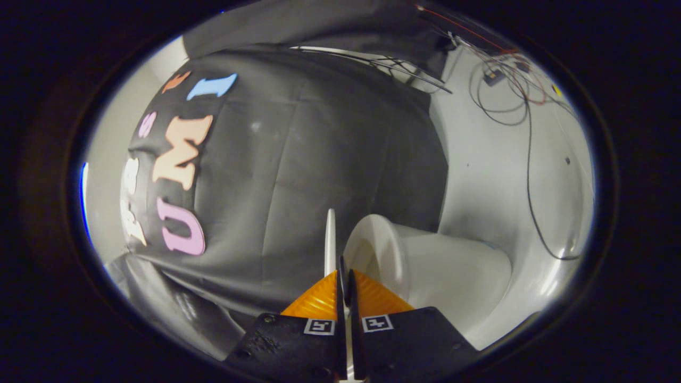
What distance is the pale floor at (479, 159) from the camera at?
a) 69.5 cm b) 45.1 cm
b) 45.1 cm
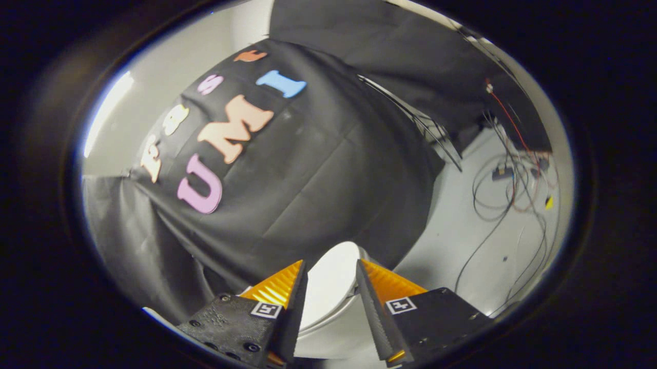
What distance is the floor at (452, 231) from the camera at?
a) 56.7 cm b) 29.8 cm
a) 56.7 cm
